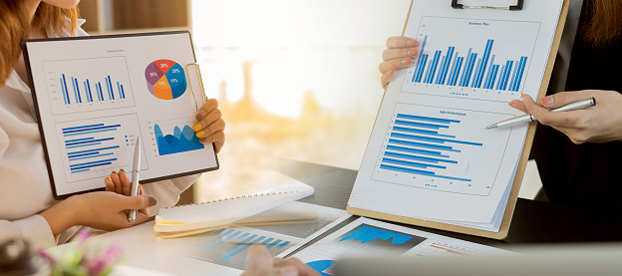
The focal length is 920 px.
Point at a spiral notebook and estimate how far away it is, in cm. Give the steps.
Position in the image: (231, 209)
Edges: (154, 229), (313, 189)
Size in the image = sqrt((313 - 154)^2 + (229 - 189)^2) = 164 px
True size: about 21.5 cm
Distance = focal length * true size / size in the image = 920 * 21.5 / 164 = 120.6 cm
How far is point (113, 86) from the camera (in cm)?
123.2
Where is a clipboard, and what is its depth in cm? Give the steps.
Position in the image: (118, 107)
Edges: (32, 95), (193, 117)
Size in the image = sqrt((193 - 32)^2 + (117 - 95)^2) = 162 px
True size: about 21.8 cm
Distance = focal length * true size / size in the image = 920 * 21.8 / 162 = 123.8 cm
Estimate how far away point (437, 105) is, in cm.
124.3
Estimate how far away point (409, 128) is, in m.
1.252
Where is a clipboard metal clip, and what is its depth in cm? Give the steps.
Position in the image: (199, 84)
Edges: (192, 63), (197, 111)
Size in the image = sqrt((197 - 192)^2 + (111 - 63)^2) = 48 px
True size: about 6.8 cm
Distance = focal length * true size / size in the image = 920 * 6.8 / 48 = 130.3 cm
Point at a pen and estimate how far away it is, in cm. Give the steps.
Position in the image: (531, 119)
Edges: (485, 128), (595, 101)
Size in the image = sqrt((595 - 485)^2 + (128 - 101)^2) = 113 px
True size: about 14.4 cm
Distance = focal length * true size / size in the image = 920 * 14.4 / 113 = 117.2 cm
